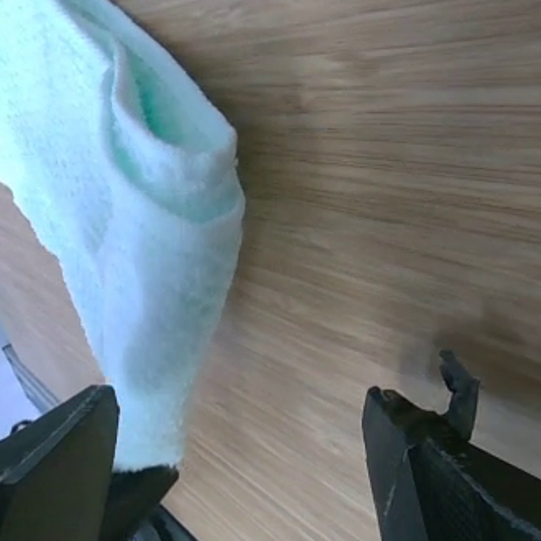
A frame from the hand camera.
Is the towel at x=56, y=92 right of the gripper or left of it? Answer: Left.
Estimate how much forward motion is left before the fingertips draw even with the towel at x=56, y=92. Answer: 9.4 cm.
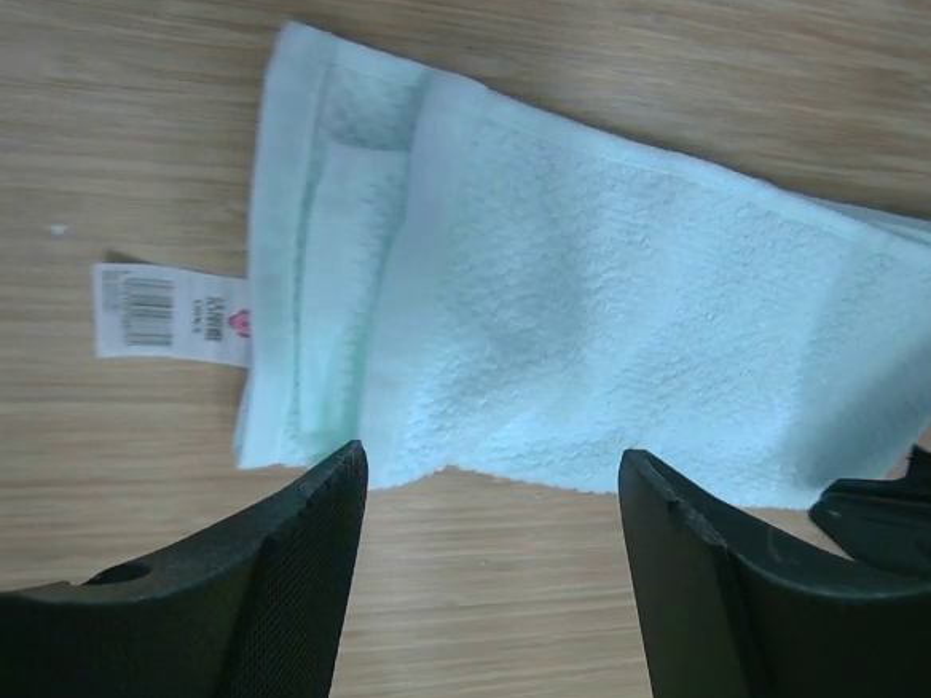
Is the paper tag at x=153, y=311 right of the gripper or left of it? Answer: Left.
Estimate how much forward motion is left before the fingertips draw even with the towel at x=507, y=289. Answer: 5.8 cm.
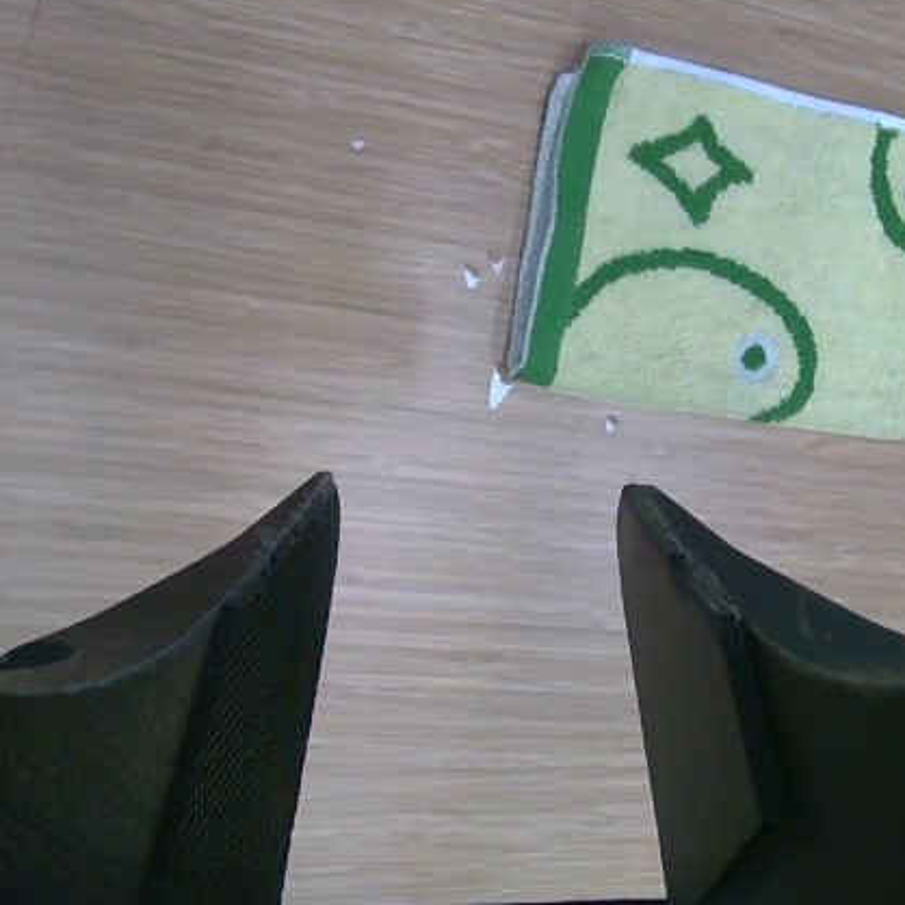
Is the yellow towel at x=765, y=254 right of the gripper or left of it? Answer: Right.
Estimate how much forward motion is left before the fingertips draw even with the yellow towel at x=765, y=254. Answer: 16.4 cm.
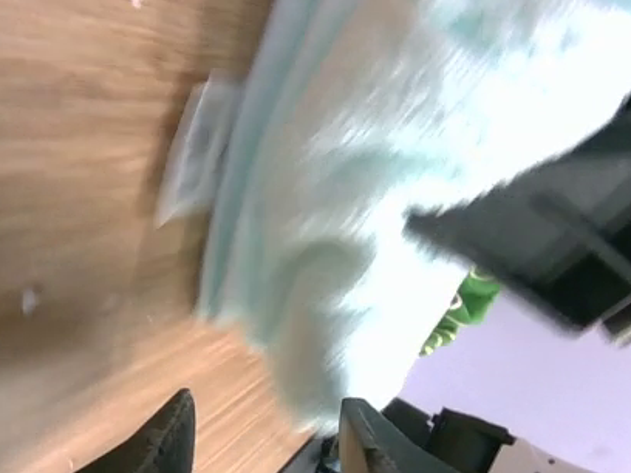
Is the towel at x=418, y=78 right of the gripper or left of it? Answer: Right.
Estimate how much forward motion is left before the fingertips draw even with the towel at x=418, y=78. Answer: 3.1 cm.
